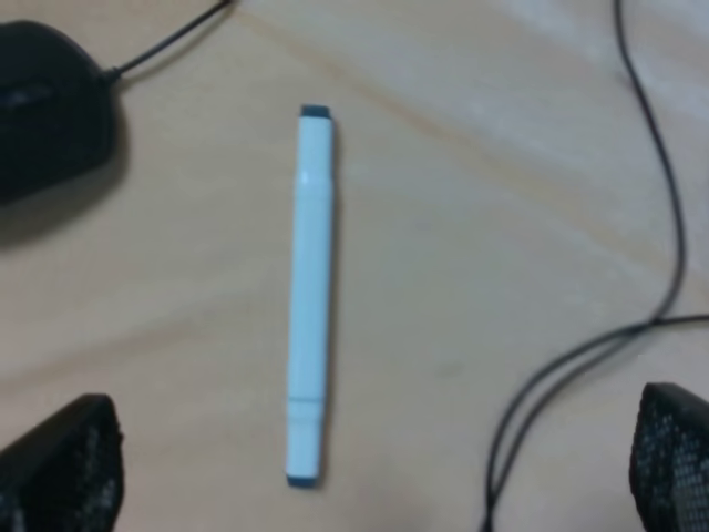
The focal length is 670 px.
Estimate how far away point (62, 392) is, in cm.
27.0
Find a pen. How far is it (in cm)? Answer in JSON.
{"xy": [309, 299], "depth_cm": 26.7}
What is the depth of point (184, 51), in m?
0.265
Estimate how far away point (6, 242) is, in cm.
26.6
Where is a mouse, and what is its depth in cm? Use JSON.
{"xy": [50, 106], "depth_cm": 25.2}
